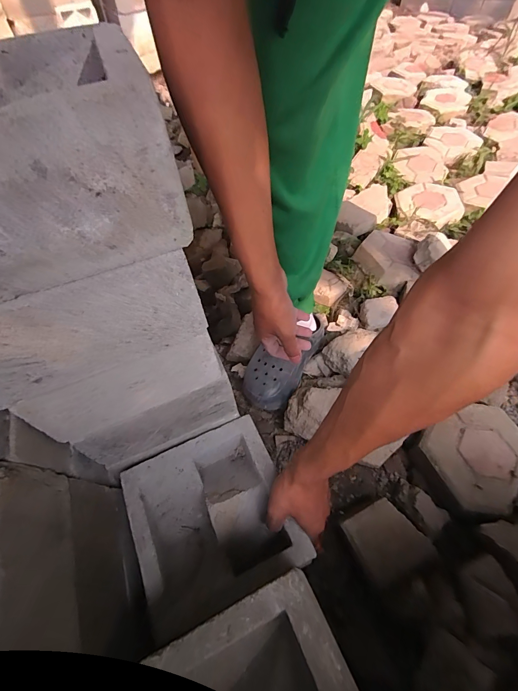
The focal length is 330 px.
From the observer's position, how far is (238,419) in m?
0.488

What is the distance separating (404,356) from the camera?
230mm

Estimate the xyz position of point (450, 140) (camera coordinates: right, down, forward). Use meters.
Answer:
(0.720, -0.772, 1.234)

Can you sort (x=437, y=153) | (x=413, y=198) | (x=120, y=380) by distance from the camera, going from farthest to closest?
(x=437, y=153) → (x=413, y=198) → (x=120, y=380)

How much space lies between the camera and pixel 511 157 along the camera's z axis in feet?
3.986

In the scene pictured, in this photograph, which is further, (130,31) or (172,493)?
(130,31)

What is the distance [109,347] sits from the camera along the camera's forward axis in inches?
11.35

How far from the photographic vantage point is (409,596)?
0.498 m

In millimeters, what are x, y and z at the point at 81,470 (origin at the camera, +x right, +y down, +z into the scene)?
(-218, 154, 402)

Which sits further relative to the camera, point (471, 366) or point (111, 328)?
point (111, 328)

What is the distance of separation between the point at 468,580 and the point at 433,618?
77mm

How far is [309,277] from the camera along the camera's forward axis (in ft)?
1.959

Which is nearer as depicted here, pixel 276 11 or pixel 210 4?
pixel 210 4

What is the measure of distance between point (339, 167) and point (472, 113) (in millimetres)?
1343

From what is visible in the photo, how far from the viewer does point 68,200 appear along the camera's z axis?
7.65 inches

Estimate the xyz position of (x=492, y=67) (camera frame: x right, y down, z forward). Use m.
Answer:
(1.072, -1.277, 1.503)

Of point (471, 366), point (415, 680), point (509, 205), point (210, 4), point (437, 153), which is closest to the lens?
point (509, 205)

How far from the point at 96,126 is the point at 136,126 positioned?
20 mm

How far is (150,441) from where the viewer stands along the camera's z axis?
44.3cm

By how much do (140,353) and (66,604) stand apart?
225mm

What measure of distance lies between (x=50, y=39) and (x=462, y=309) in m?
0.374

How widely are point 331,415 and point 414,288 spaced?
6.27 inches

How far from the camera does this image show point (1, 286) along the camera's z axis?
0.218 m
